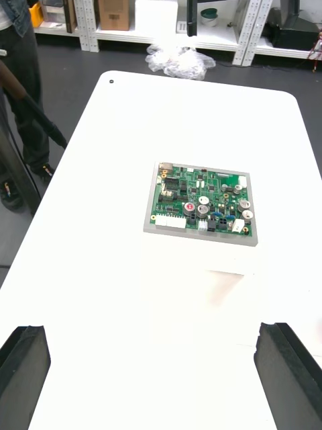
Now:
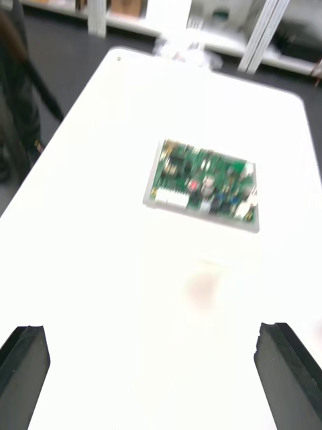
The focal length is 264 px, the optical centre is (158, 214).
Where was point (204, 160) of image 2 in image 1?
[199, 179]
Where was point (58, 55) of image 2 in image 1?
[55, 77]
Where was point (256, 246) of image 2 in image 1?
[261, 252]
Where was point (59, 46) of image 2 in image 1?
[55, 68]
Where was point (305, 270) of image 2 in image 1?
[312, 270]
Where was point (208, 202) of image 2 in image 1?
[206, 221]
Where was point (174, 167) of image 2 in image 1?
[170, 190]
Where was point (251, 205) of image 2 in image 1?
[248, 218]
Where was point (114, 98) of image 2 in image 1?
[110, 121]
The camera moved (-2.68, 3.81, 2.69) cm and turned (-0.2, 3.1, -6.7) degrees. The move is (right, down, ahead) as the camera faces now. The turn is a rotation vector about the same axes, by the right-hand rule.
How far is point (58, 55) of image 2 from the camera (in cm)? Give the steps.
Same point in image 1: (55, 77)
Lens distortion: small
Corrected for the turn = (55, 77) rotated by (0.2, -3.1, 6.7) degrees = (55, 61)
Disparity in y = 61 - 55 = 6 px, too small to triangulate
Estimated depth ≈ 212.8 cm
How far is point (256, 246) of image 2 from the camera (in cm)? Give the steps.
Same point in image 1: (261, 252)
Lens distortion: small
Corrected for the turn = (261, 252) rotated by (0.2, -3.1, 6.7) degrees = (240, 261)
Disparity in x = 240 - 256 = -16 px
Pixels from centre = 240 - 158 = 82 px
Depth = (focal length · move right - pixels from centre · move ahead) / disparity = (264 · (-2.68) - 82 · 2.69) / (-16) = (-707.52 - 220.58) / (-16) = -928.1 / (-16) = 58.0 cm
